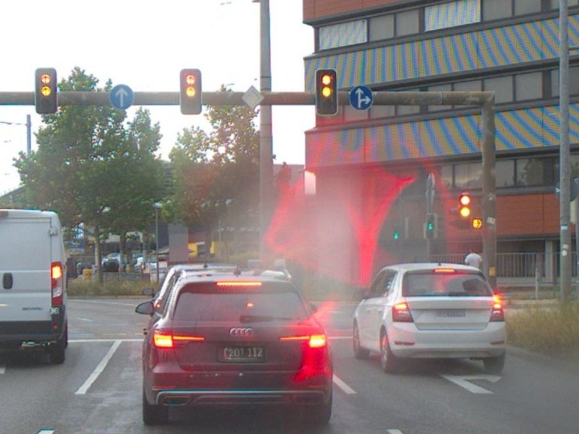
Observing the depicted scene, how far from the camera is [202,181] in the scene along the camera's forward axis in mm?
52143

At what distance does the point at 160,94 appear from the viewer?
29077mm

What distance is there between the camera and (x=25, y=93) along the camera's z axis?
94.7 feet

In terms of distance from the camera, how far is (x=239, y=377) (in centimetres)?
1056

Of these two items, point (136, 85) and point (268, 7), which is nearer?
point (136, 85)

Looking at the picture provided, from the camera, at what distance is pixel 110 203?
5846 centimetres

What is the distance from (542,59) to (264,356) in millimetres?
50538

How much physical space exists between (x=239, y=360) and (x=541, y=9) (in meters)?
51.5

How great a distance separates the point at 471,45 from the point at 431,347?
4700 centimetres

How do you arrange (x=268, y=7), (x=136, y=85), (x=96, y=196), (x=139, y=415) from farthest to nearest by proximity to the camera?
(x=96, y=196) → (x=268, y=7) → (x=136, y=85) → (x=139, y=415)

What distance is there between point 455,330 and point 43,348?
21.0ft

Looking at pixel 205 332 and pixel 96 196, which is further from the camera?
pixel 96 196

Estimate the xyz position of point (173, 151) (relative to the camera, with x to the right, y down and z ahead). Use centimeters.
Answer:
(-507, -273, 5280)

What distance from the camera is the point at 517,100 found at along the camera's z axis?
6018cm

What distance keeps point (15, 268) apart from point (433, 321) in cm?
609

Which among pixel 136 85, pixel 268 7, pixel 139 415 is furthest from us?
pixel 268 7

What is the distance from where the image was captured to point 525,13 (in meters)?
60.0

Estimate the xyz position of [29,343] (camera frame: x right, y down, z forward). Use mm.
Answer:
(-3773, 1757, 17433)

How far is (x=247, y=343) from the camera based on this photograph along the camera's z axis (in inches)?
417

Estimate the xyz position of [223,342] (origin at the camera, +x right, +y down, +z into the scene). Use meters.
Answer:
(-0.58, 1.05, 10.56)

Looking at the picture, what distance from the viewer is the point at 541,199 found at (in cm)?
5862

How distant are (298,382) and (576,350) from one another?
26.7ft

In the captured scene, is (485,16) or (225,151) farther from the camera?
(485,16)
